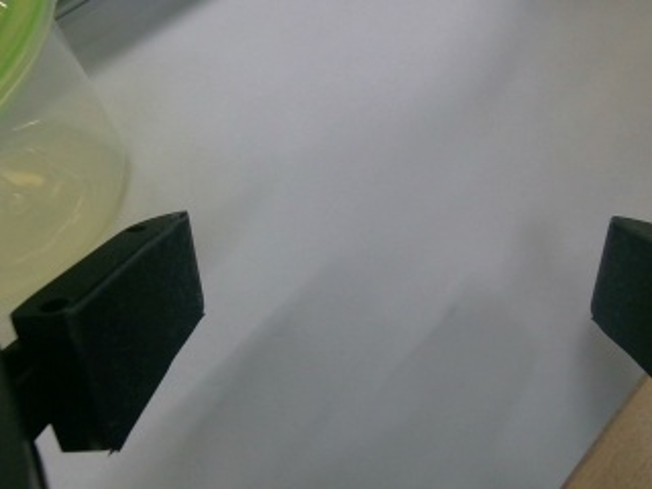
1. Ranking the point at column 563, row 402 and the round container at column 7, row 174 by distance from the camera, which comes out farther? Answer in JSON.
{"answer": "round container at column 7, row 174"}
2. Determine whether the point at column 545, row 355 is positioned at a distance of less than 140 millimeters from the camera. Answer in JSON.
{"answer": true}
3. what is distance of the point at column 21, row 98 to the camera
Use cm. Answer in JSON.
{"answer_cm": 18.1}
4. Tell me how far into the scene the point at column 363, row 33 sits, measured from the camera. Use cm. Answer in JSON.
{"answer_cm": 17.0}
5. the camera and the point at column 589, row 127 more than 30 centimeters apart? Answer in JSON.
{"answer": false}
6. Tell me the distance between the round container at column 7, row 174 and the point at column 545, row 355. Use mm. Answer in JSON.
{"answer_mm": 184}
